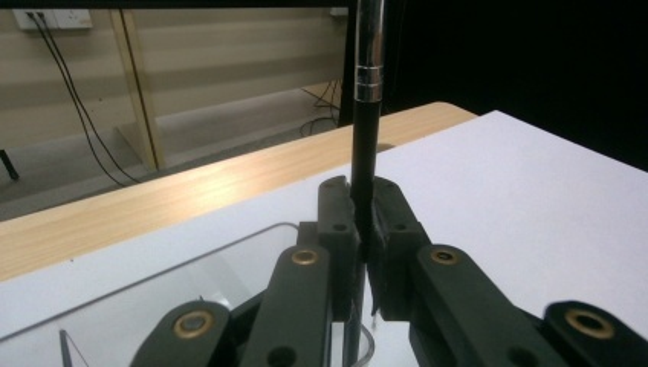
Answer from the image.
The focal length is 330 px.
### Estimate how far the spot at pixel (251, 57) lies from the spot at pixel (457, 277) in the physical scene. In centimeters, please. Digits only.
153.4

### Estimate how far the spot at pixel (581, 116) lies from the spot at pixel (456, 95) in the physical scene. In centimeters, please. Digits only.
40.7

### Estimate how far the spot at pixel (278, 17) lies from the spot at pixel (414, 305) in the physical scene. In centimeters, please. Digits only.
156.8

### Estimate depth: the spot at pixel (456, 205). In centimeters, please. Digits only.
33.4

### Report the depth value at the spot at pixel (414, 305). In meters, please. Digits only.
0.076

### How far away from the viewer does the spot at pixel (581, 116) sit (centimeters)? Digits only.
86.9

